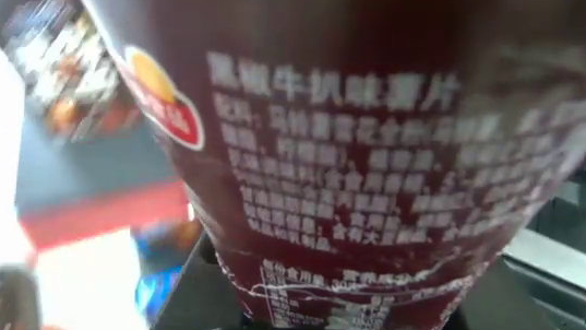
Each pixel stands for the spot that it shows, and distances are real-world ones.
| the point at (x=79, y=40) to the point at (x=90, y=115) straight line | 7.0 centimeters. |
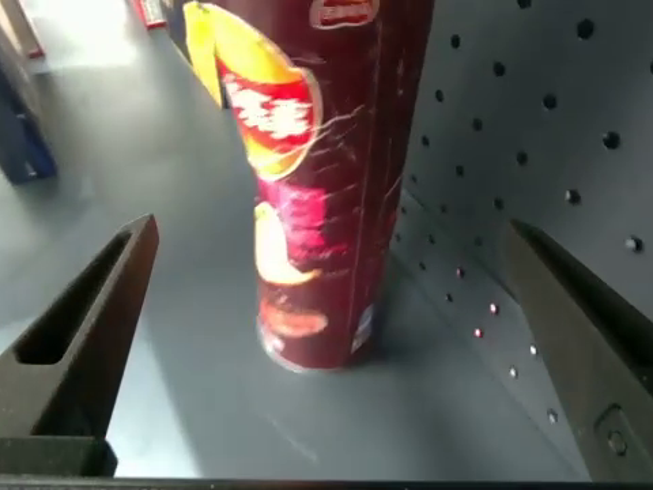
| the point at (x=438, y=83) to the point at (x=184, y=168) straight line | 21.1 centimeters. |
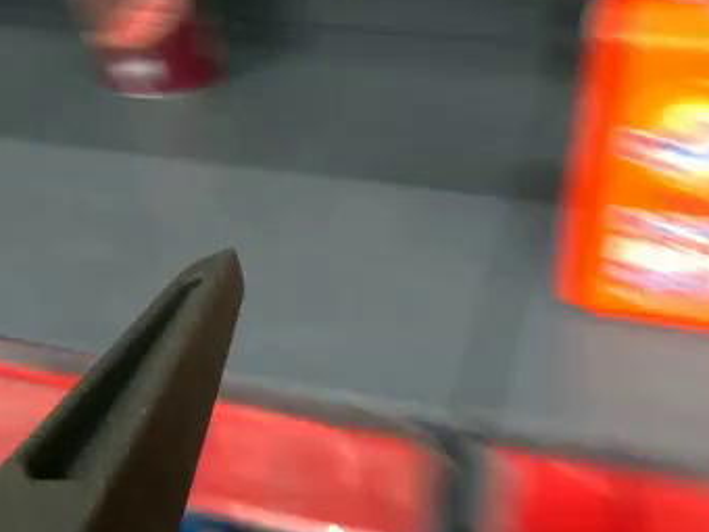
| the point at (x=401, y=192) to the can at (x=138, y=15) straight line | 17.7 centimeters. |
